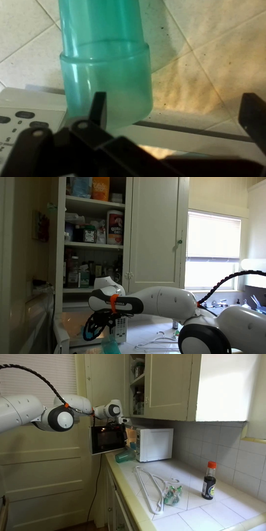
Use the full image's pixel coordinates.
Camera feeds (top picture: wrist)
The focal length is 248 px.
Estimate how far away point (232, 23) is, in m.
0.259
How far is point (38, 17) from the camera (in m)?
0.268
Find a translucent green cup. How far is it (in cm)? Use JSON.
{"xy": [103, 19], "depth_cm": 20.0}
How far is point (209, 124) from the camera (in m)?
0.322
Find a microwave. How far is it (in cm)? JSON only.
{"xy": [28, 98], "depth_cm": 27.5}
